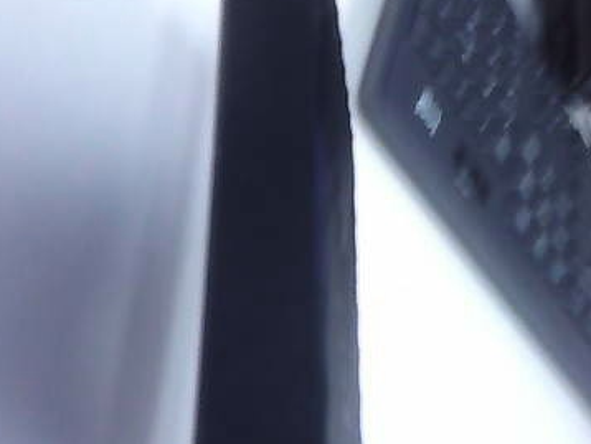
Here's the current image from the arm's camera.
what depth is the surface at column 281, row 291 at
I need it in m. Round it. about 0.08 m
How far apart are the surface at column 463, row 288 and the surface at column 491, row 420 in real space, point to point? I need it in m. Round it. about 0.05 m
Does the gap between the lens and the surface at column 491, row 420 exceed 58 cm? no
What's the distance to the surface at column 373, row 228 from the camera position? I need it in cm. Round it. about 24 cm
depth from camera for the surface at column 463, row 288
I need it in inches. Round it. about 11 in
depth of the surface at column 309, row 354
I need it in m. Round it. about 0.07 m
